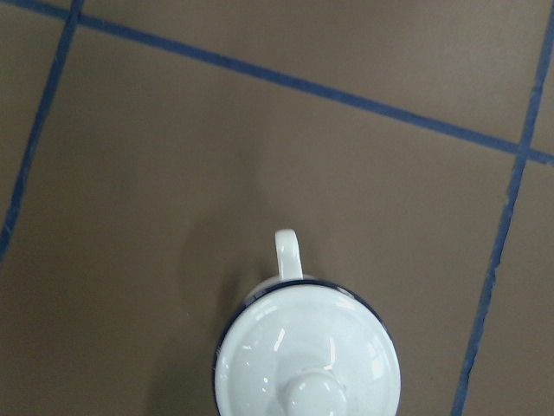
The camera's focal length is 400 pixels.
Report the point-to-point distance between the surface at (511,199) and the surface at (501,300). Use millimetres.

86

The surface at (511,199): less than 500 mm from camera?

Yes

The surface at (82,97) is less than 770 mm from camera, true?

Yes

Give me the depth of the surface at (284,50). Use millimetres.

342

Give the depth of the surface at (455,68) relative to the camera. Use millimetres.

347

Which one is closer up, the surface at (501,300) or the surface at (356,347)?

surface at (356,347)

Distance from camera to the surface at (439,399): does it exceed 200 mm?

Yes

